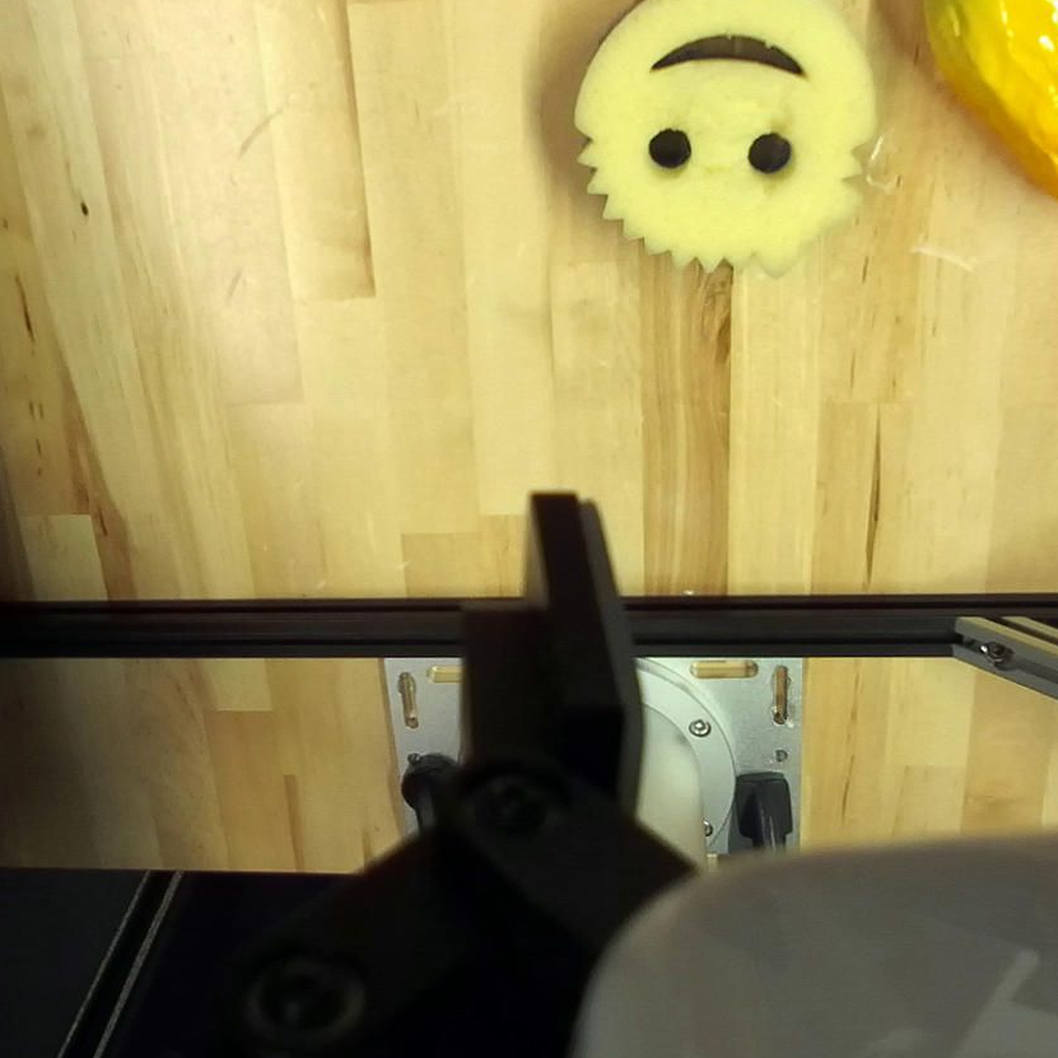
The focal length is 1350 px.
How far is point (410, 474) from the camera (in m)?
0.583
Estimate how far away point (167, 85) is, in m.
0.525
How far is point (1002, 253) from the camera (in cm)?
50.9
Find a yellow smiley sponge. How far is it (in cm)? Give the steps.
Pixel: (726, 94)
Opposite edges: (578, 95), (862, 142)
Size in the image = sqrt((862 - 578)**2 + (142 - 95)**2) = 288 px
Real size ~ 9.8 cm
Depth = focal length * real size / size in the image = 1350 * 9.8 / 288 = 45.9 cm
